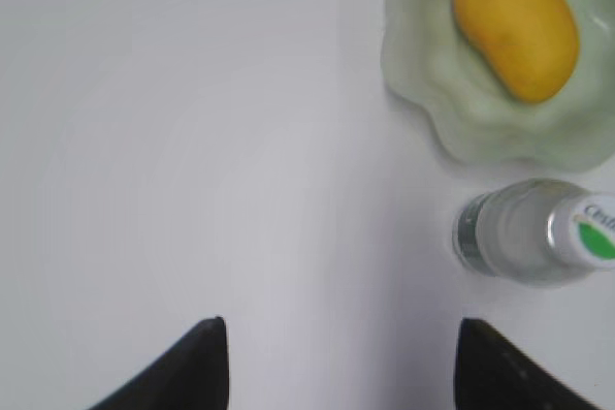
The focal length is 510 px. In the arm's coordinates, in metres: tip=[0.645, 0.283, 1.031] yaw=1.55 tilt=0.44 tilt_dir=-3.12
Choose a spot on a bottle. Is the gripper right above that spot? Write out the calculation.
Bottle: pixel (537, 231)
Where the gripper would land: (341, 287)
Error right in the picture ≈ 0.085 m
Error up in the picture ≈ 0.034 m
Picture right, in the arm's axes = (cos(yaw), sin(yaw)) = (cos(1.55), sin(1.55)) = (0.021, 1.000)
Picture up, in the arm's axes = (-sin(yaw), cos(yaw)) = (-1.000, 0.021)
Move = error right · picture right + error up · picture up = 0.085 · (0.021, 1.000) + 0.034 · (-1.000, 0.021) = (-0.032, 0.086) m
Goal = tip + move = (0.645, 0.283) + (-0.032, 0.086) = (0.613, 0.369) m
Distance to move = √((-0.032)² + 0.086²) = 0.092 m
Lined up (within 0.02 m)? 0.092 ≥ 0.02, so no
